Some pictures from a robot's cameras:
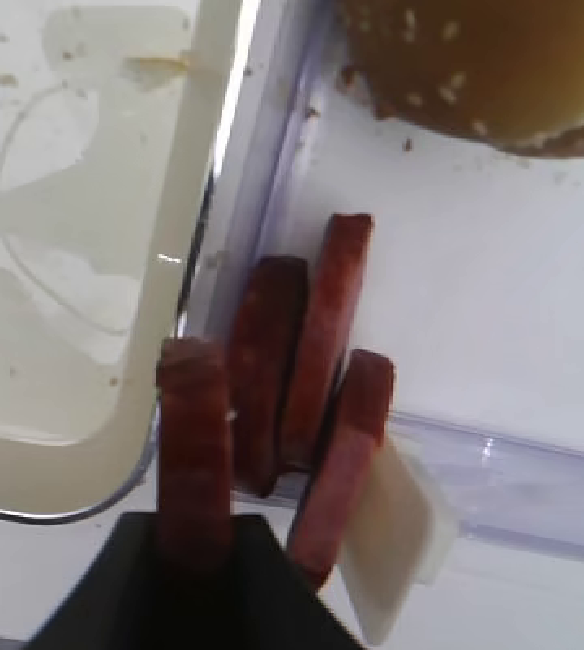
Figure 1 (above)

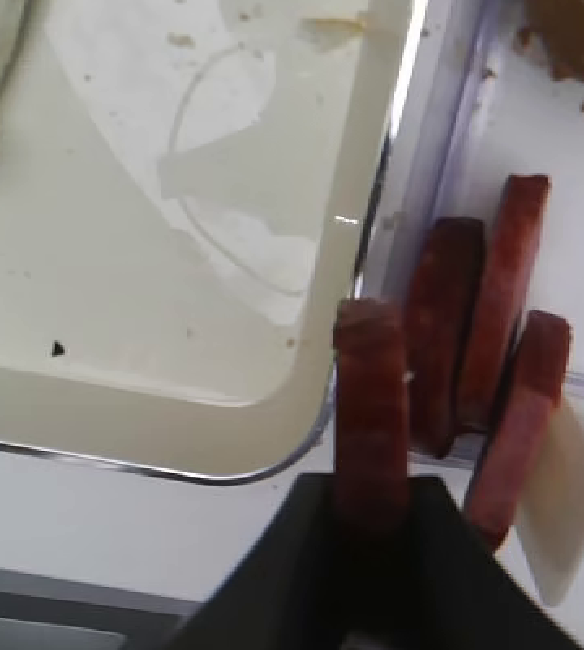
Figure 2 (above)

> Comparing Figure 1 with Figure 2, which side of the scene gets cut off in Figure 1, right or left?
left
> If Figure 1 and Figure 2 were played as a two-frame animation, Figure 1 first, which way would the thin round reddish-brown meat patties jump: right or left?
right
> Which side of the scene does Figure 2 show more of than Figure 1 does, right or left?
left
